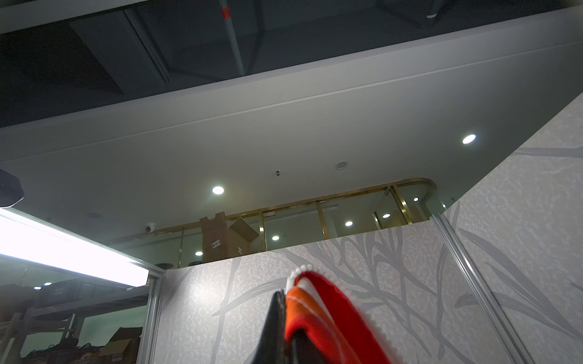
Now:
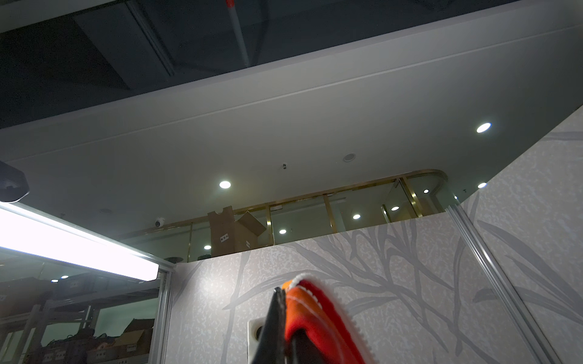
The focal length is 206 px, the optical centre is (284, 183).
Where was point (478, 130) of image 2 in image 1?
[464, 141]
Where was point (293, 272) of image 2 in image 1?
[283, 278]
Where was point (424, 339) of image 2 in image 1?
[409, 344]
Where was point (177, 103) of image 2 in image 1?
[172, 109]
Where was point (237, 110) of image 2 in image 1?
[231, 117]
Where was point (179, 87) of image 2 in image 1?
[174, 94]
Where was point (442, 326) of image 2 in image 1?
[425, 330]
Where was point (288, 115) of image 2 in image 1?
[282, 123]
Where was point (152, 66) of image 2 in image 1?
[148, 72]
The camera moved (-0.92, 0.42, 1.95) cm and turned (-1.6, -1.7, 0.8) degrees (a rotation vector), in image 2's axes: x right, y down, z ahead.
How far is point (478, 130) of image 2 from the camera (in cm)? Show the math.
Match in image 1: (464, 141)
Lens distortion: small
With the camera's turn undone = (464, 141) rotated by (1.6, 1.7, -0.8) degrees = (476, 131)
Disparity in x = 476 − 478 = -2 px, too small to triangulate
Depth by eye ≈ 213.4 cm
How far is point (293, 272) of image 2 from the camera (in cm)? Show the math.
Match in image 1: (283, 278)
Lens distortion: small, but non-square pixels can throw off triangulation
Depth by eye ≈ 69.1 cm
